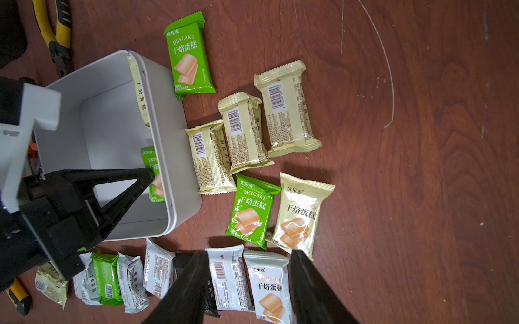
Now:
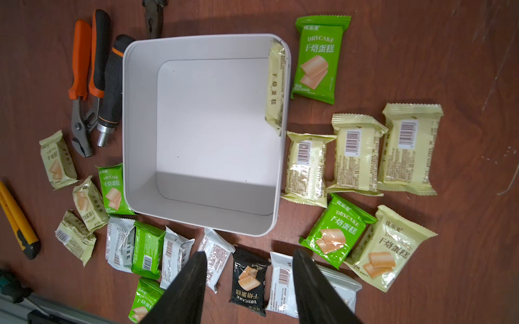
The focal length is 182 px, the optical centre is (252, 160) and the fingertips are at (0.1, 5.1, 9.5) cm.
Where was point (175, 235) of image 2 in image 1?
[124, 257]
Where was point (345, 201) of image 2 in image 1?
[249, 179]
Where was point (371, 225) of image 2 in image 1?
[277, 195]
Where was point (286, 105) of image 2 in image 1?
[151, 106]
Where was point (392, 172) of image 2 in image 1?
[275, 138]
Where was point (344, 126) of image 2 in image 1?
[225, 109]
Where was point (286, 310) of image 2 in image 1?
[231, 305]
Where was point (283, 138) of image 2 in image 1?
[158, 138]
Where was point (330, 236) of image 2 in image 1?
[246, 218]
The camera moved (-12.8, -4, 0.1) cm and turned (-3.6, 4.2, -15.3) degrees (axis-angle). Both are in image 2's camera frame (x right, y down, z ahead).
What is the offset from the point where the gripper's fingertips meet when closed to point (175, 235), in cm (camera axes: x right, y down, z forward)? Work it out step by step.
In image 1: (124, 257)
Lens distortion: small
Corrected for the turn = (124, 257) rotated by (3.6, -4.2, 15.3) degrees = (86, 209)
Shift in x = 86 - 175 = -89 px
Pixels from centre = 86 - 252 = -166 px
Depth = (focal length * move right - pixels from centre * move ahead) / shift = (182 * (-12.8) - (-166) * 0.1) / (-89) = (-2329.6 - (-16.6)) / (-89) = -2313 / (-89) = 26.0 cm
Right of the camera ~ -11.0 cm
Down from the camera ~ 10.0 cm
Offset = (right, down, depth) - fingertips = (-11.0, 10.0, 26.0) - (0.1, 5.1, 9.5) = (-11.1, 4.9, 16.5) cm
Would the fingertips close on that exact spot? no
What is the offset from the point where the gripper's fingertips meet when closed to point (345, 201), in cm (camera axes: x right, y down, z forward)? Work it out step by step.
In image 1: (249, 179)
Lens distortion: small
Corrected for the turn = (249, 179) rotated by (3.6, -4.2, 15.3) degrees = (232, 164)
Shift in x = 232 - 345 = -113 px
Pixels from centre = 232 - 252 = -20 px
Depth = (focal length * move right - pixels from centre * move ahead) / shift = (182 * (-12.8) - (-20) * 0.1) / (-113) = (-2329.6 - (-2)) / (-113) = -2327.6 / (-113) = 20.6 cm
Right of the camera ~ 10.5 cm
Down from the camera ~ 4.3 cm
Offset = (right, down, depth) - fingertips = (10.5, 4.3, 20.6) - (0.1, 5.1, 9.5) = (10.4, -0.8, 11.1) cm
Would the fingertips close on that exact spot? no
